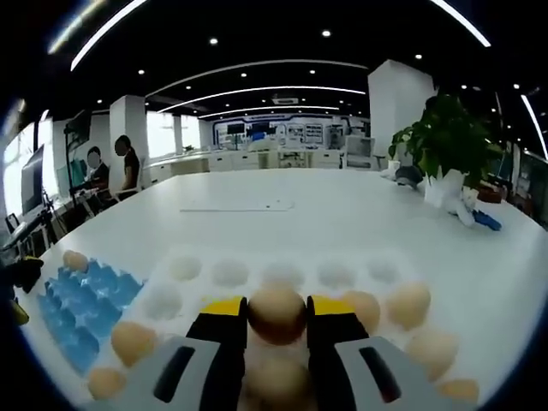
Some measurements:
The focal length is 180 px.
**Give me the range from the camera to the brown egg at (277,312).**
Approximately 0.1 meters

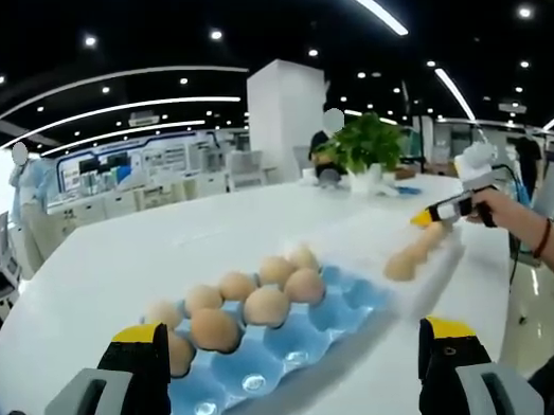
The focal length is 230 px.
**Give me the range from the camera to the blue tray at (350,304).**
Approximately 0.2 meters

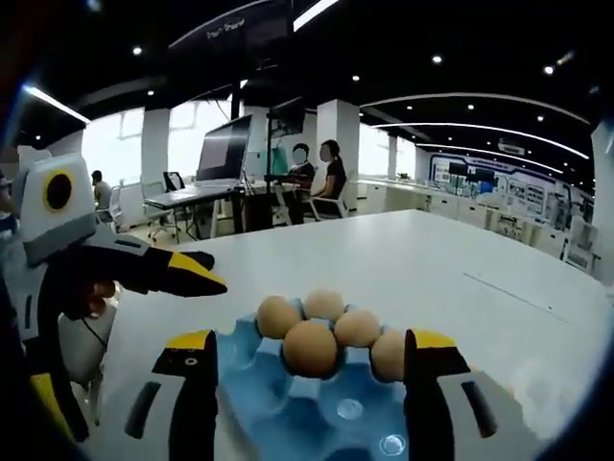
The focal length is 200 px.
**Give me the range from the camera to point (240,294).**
Approximately 0.3 meters

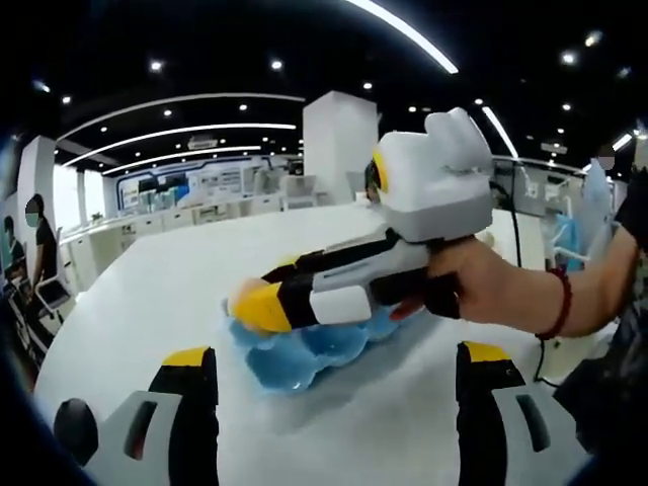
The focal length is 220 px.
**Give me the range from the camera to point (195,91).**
Approximately 2.4 meters

